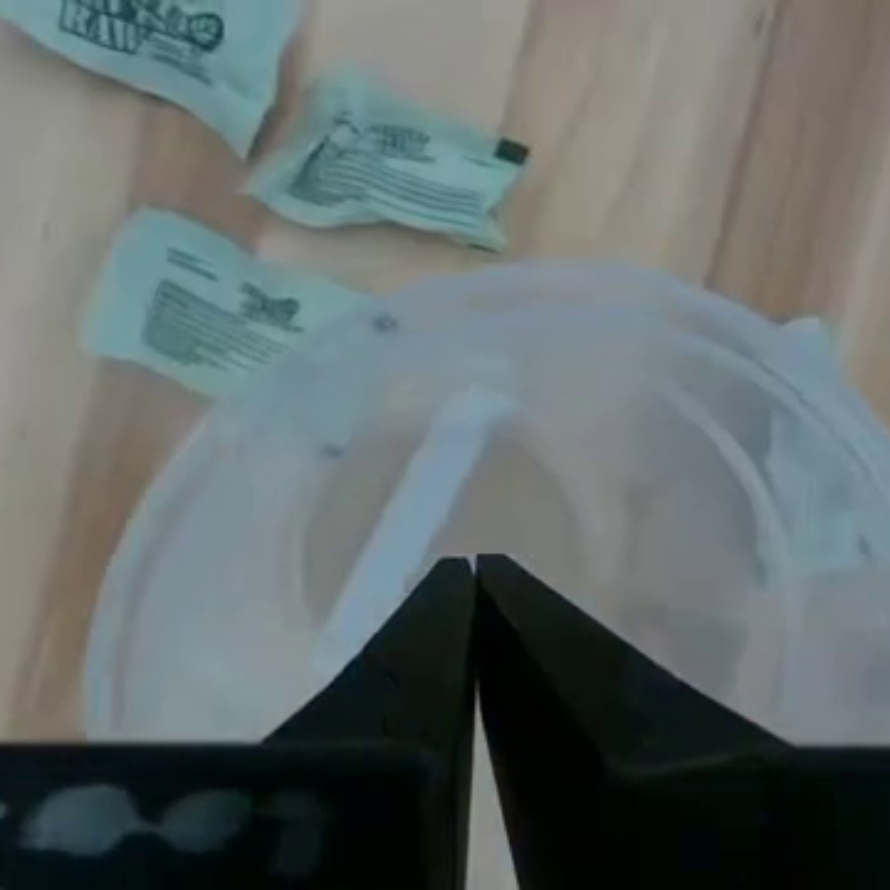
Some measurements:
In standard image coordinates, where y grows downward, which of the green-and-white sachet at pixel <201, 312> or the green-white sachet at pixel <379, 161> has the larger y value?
the green-and-white sachet
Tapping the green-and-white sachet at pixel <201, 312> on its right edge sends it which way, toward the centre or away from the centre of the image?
away from the centre
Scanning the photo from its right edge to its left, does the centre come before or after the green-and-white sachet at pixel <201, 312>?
before
